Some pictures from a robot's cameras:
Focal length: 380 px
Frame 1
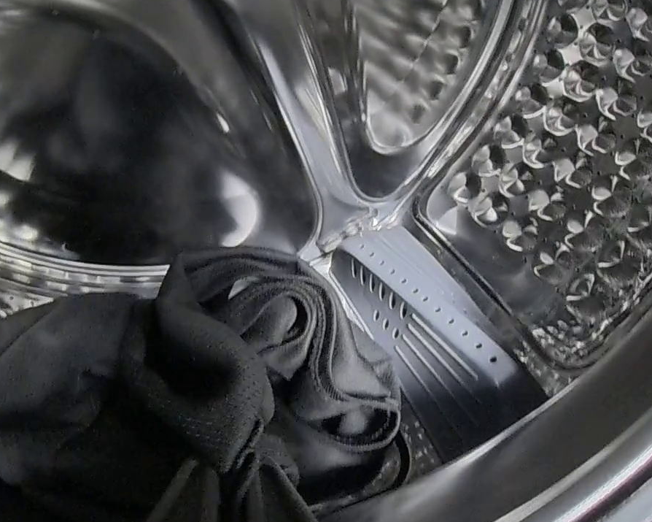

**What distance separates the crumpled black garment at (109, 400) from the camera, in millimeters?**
98 mm.

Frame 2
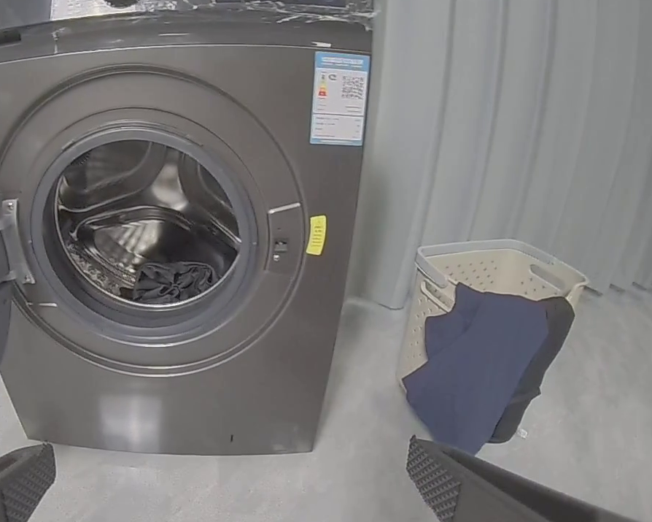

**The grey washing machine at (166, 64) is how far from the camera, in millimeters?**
373 mm.

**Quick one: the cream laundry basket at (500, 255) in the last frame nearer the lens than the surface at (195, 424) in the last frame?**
No.

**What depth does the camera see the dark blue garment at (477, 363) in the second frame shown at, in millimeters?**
677 mm.

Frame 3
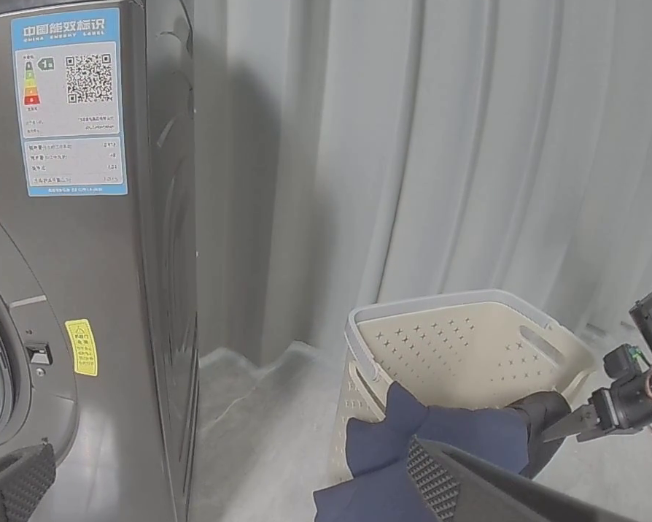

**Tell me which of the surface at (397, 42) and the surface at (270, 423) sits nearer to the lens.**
The surface at (397, 42).

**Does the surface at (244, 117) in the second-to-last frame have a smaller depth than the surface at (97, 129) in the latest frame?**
No.

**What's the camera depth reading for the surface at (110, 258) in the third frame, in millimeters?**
217 mm.

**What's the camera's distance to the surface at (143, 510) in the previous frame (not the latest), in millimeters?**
541 mm.

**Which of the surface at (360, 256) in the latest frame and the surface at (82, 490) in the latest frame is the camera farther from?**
The surface at (360, 256) in the latest frame.

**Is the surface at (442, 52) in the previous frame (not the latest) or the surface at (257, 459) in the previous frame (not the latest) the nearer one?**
The surface at (257, 459) in the previous frame (not the latest).

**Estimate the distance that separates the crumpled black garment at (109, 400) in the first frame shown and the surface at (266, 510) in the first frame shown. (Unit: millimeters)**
60 mm.

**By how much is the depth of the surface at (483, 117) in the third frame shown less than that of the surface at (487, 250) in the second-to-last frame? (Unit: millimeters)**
146 mm.

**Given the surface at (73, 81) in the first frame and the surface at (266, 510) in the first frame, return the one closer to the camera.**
The surface at (266, 510) in the first frame.

